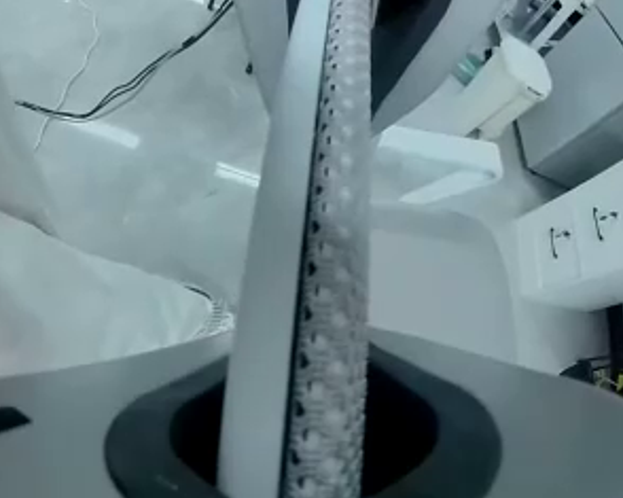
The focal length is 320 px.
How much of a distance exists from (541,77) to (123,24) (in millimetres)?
1648

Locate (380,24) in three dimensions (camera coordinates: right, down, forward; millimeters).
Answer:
(31, -96, 114)

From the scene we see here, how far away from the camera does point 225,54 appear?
1010mm

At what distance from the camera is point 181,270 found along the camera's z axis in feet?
2.664

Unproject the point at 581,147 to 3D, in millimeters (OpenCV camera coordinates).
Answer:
(1135, -358, 1049)

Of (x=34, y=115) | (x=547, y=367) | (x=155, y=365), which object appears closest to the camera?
(x=155, y=365)

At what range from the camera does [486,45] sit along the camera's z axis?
1.560 metres

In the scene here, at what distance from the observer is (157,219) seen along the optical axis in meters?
0.822

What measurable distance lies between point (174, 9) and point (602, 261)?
1.795 meters

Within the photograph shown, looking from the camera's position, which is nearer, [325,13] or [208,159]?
[325,13]

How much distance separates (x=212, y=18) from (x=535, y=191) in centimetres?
161.8

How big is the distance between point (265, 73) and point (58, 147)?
1002mm

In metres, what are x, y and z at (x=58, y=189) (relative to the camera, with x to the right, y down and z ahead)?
(-0.710, -0.129, 0.750)

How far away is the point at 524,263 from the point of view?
43.80 inches

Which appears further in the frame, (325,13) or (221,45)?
(221,45)

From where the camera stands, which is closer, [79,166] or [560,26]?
[79,166]

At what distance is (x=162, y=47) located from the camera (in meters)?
0.941

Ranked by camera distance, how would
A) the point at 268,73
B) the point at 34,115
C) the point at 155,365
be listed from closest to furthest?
the point at 155,365 → the point at 268,73 → the point at 34,115

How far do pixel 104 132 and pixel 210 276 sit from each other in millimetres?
547

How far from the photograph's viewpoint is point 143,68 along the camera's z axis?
0.904 meters

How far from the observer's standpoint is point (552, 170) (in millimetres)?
1232

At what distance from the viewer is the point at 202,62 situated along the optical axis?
3.200 feet

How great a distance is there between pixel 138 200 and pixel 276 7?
2.804 feet
